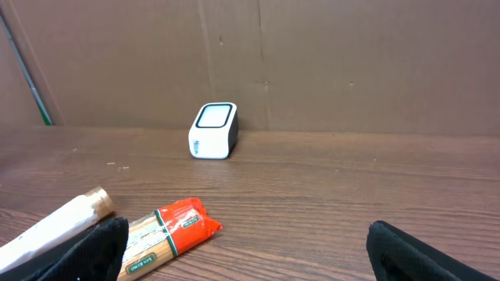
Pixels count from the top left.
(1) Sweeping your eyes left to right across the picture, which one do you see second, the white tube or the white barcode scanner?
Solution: The white barcode scanner.
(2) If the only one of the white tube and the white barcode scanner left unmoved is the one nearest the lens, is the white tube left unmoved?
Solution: Yes.
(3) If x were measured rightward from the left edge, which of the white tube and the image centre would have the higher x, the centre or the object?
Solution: The centre.
